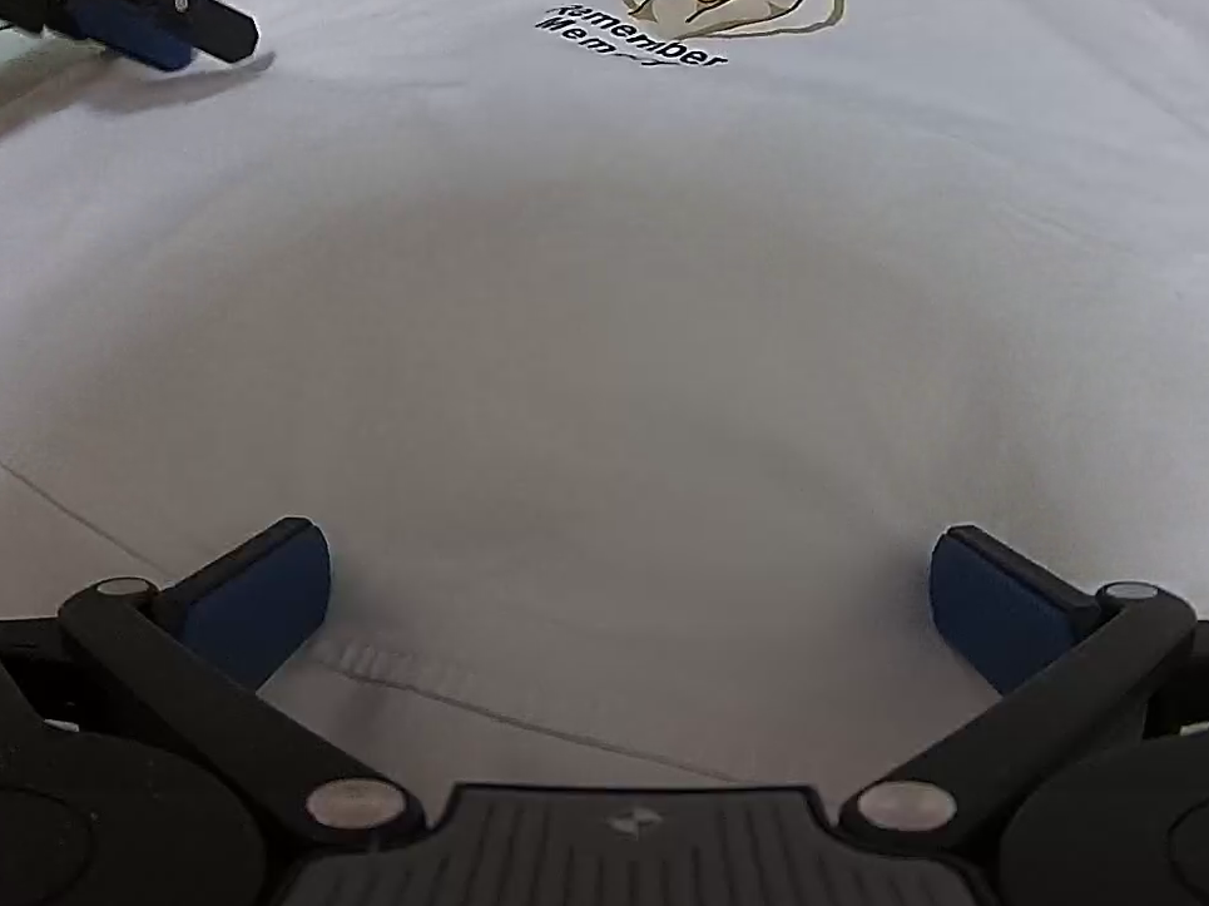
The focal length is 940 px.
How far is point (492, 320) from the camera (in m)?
0.184
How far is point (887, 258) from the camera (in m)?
0.198
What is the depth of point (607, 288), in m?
0.191
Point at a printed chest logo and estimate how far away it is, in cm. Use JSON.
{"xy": [677, 3], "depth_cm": 31.9}
